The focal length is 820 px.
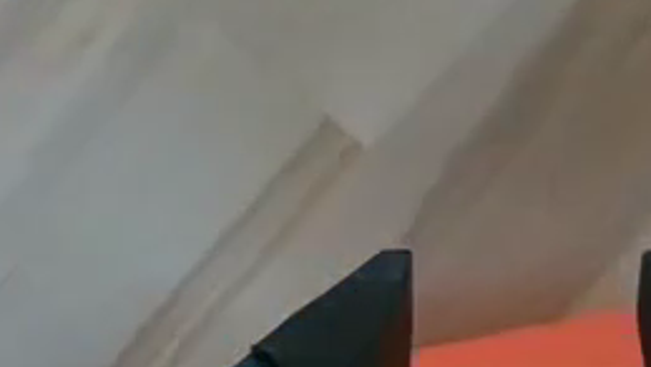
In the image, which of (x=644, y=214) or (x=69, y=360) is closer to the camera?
(x=644, y=214)

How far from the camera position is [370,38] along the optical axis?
166 millimetres

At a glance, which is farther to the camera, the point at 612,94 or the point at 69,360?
the point at 69,360

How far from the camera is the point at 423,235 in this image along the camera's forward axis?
0.580 feet

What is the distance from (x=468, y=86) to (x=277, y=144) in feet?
0.137

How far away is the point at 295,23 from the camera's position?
0.549 feet

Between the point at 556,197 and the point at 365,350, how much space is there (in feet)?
0.349

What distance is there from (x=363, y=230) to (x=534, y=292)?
0.133 feet

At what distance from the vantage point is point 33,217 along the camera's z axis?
185 millimetres

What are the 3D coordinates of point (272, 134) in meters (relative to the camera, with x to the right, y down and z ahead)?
(-0.010, -0.010, 0.174)

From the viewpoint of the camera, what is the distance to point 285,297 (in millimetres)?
184

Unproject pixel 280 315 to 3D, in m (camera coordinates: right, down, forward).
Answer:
(-0.009, 0.029, 0.185)

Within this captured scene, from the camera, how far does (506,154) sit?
6.69 inches

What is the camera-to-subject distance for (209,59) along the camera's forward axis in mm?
171

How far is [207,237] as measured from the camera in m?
0.182

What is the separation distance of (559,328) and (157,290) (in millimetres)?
88

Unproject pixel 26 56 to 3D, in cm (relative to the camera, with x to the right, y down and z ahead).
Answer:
(-5.9, -2.6, 17.5)

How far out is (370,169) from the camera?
0.571 feet

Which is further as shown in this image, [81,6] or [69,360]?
[69,360]

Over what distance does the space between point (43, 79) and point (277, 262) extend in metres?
0.061

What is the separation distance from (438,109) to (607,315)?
6.0cm
